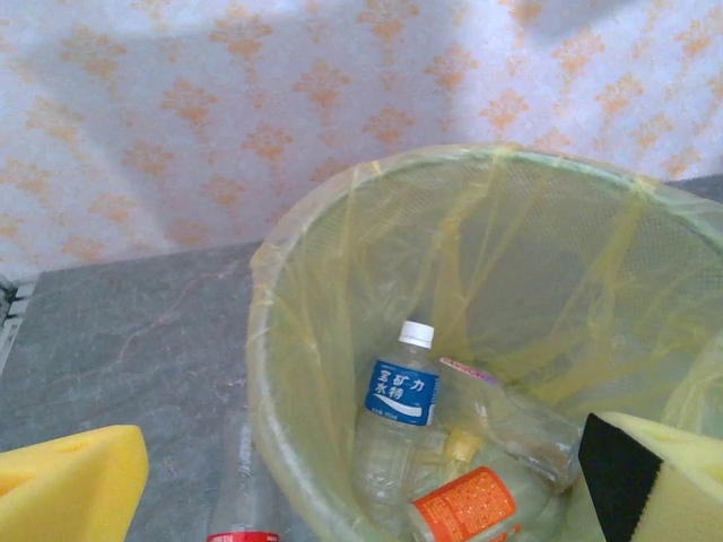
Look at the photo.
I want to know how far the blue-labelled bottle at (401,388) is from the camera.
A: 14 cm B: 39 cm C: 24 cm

B

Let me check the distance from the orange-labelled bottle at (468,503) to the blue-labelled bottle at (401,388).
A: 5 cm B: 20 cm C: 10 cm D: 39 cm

C

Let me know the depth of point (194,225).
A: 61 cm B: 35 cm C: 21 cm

A

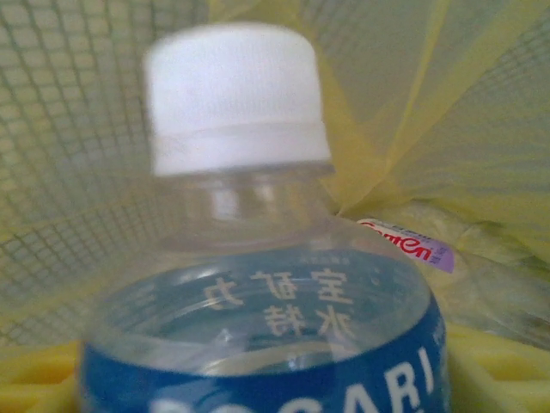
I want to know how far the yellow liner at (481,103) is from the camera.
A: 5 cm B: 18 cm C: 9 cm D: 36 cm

C

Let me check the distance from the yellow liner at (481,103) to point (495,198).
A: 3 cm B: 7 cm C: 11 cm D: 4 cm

C

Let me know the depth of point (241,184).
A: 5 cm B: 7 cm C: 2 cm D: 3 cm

B

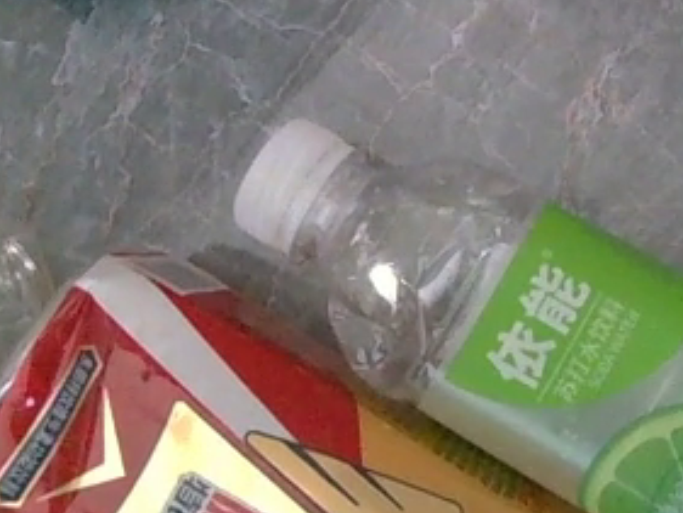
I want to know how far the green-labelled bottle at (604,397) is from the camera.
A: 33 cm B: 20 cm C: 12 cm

B

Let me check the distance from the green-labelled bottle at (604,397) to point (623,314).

2 cm

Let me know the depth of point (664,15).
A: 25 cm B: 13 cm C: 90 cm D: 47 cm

A

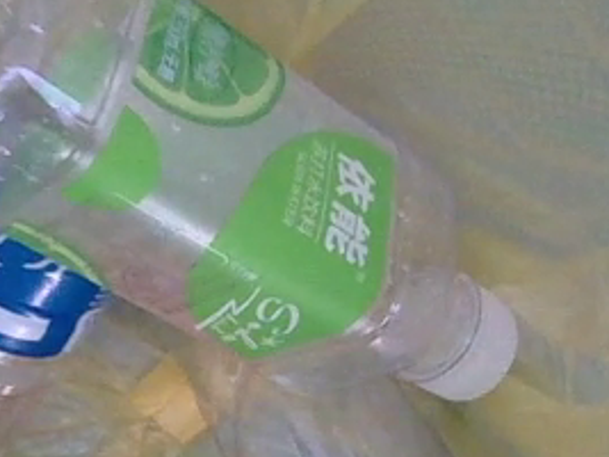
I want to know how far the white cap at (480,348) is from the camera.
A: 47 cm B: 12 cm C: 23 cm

C

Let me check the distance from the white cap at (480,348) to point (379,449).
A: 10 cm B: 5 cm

B

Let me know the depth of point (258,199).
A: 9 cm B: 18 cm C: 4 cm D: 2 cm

B

